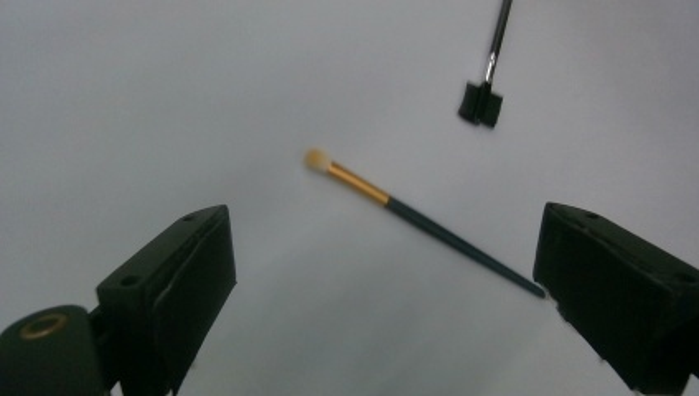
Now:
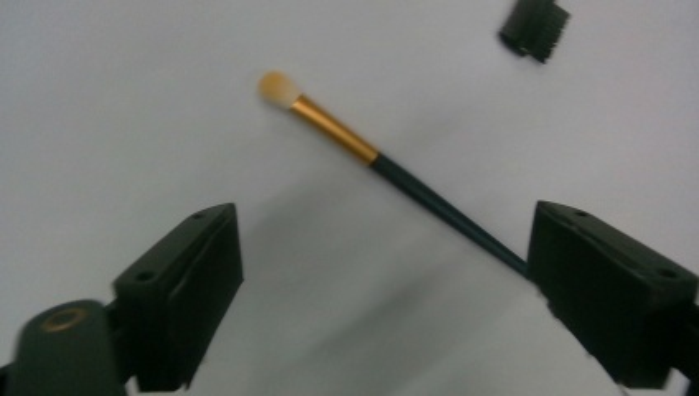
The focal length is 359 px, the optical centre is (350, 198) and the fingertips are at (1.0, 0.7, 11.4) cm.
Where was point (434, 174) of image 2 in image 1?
[433, 210]
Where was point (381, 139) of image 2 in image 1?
[389, 187]
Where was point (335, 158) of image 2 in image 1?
[359, 204]
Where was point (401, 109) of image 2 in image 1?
[401, 166]
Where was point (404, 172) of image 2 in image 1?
[411, 209]
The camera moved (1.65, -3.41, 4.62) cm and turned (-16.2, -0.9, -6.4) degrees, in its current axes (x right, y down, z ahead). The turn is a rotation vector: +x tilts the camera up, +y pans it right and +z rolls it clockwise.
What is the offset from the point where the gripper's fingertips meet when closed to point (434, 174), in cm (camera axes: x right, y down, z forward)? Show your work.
In image 1: (433, 210)
Lens distortion: small
Corrected for the turn = (433, 210) rotated by (16.2, 0.9, 6.4) degrees = (445, 117)
Shift in y = 117 - 174 = -57 px
Pixels from centre = 117 - 198 = -81 px
Depth = (focal length * move down - pixels from centre * move ahead) / shift = (359 * (-3.41) - (-81) * 4.62) / (-57) = (-1224.19 - (-374.22)) / (-57) = -849.97 / (-57) = 14.9 cm
Right of the camera = (x - centre x) * depth / focal length = (434 - 350) * 14.9 / 359 = 3.5 cm
Down from the camera = (y - centre y) * depth / focal length = (174 - 198) * 14.9 / 359 = -1.0 cm
From the fingertips = (right, down, depth) - fingertips = (3.5, -1.0, 14.9) - (1.0, 0.7, 11.4) = (2.5, -1.7, 3.5) cm
Between the fingers? no
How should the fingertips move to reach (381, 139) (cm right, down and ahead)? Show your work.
In image 1: (389, 187)
Lens distortion: small
Corrected for the turn = (389, 187) rotated by (16.2, 0.9, 6.4) degrees = (404, 87)
Shift in y = 87 - 139 = -52 px
Pixels from centre = 87 - 198 = -111 px
Depth = (focal length * move down - pixels from centre * move ahead) / shift = (359 * (-3.41) - (-111) * 4.62) / (-52) = (-1224.19 - (-512.82)) / (-52) = -711.37 / (-52) = 13.7 cm
Right of the camera = (x - centre x) * depth / focal length = (381 - 350) * 13.7 / 359 = 1.2 cm
Down from the camera = (y - centre y) * depth / focal length = (139 - 198) * 13.7 / 359 = -2.3 cm
From the fingertips = (right, down, depth) - fingertips = (1.2, -2.3, 13.7) - (1.0, 0.7, 11.4) = (0.2, -3.0, 2.3) cm
Between the fingers? no
